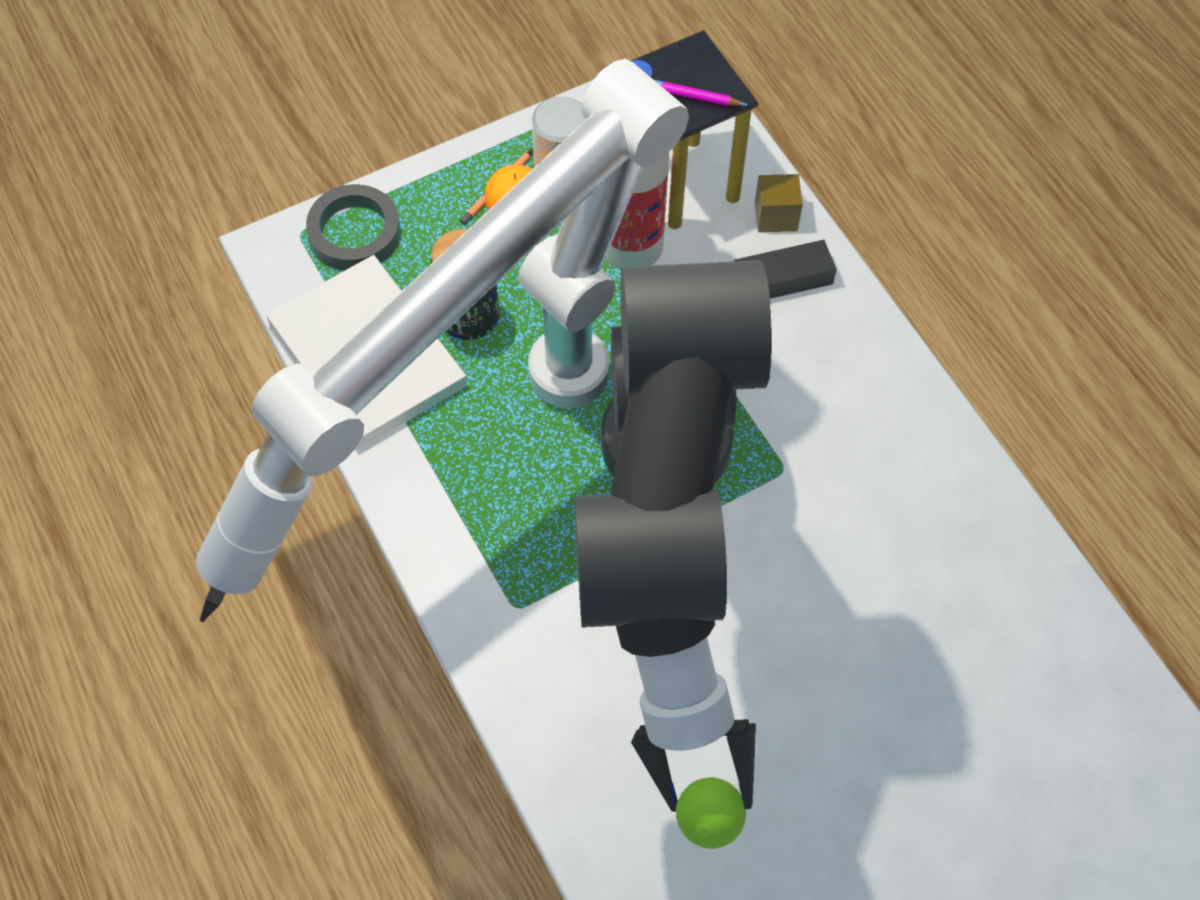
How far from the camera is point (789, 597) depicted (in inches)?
65.81

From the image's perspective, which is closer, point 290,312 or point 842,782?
point 842,782

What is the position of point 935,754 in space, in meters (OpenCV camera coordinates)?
(0.334, 0.303, 1.594)

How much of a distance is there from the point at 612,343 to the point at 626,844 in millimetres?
495

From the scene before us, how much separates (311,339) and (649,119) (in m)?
0.533

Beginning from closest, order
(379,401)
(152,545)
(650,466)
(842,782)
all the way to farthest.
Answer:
(650,466), (842,782), (379,401), (152,545)

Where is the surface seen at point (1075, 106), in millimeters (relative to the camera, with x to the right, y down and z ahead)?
(897, -648, 3016)

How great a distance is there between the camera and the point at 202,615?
1.538 m

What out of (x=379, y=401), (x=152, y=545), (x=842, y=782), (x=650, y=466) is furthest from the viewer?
(x=152, y=545)

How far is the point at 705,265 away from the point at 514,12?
193.0 cm

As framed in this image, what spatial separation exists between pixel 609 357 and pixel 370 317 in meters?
0.273

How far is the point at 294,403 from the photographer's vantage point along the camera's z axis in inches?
54.43

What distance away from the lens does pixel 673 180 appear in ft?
5.937

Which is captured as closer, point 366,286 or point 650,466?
point 650,466

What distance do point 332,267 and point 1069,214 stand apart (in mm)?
1574

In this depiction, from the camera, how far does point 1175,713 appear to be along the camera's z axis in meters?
1.614

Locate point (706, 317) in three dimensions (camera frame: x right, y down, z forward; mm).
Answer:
(87, -108, 1308)

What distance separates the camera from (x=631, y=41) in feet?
10.129

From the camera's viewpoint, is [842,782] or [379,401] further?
[379,401]

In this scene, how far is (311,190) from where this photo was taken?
2.920 m

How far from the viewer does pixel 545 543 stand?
5.574 ft

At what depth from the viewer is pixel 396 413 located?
1745 mm

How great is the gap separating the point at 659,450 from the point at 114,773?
1.442 metres
